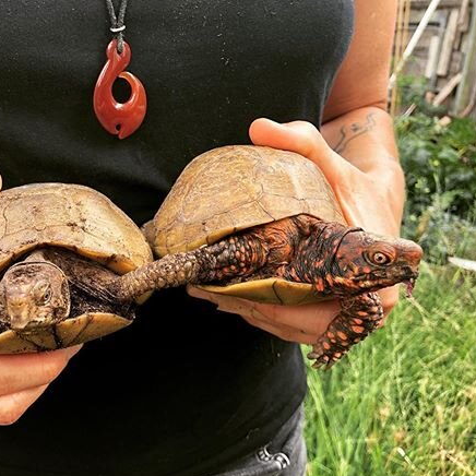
breadth of the carved red pendant @ (107, 102)	26 mm.
the carved red pendant @ (107, 102) real-world length	49 mm.
camera range to the carved red pendant @ (107, 102)	491 mm.
